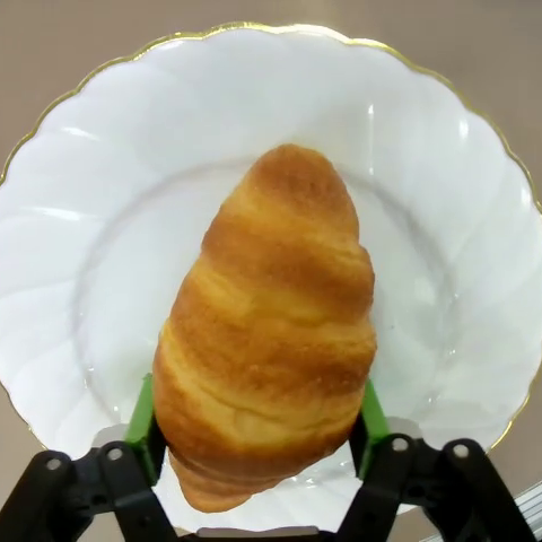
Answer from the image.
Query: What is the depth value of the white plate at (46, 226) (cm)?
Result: That's 12.5cm.
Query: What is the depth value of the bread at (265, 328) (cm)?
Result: That's 9.4cm.
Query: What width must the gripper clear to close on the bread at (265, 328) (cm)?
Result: I'd say 5.3cm.
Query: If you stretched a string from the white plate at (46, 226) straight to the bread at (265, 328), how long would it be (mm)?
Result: I get 82mm.
